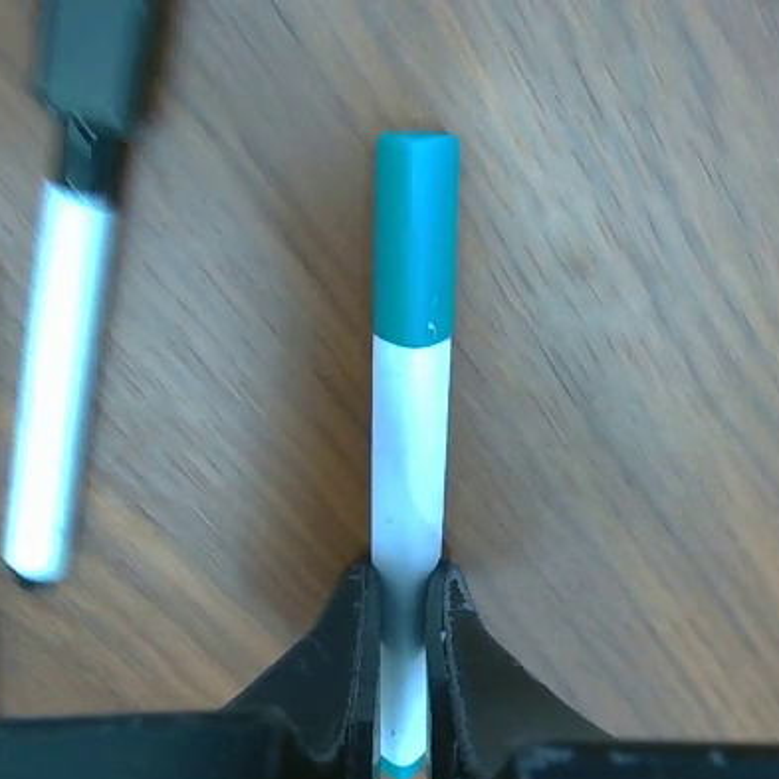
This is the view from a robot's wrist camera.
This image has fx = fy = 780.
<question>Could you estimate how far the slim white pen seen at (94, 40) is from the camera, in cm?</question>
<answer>approx. 9.9 cm</answer>
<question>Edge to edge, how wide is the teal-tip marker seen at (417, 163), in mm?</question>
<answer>approx. 12 mm</answer>
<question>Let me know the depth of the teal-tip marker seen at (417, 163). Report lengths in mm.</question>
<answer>approx. 107 mm</answer>
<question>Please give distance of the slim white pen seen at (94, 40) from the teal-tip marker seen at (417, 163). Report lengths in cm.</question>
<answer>approx. 4.4 cm</answer>
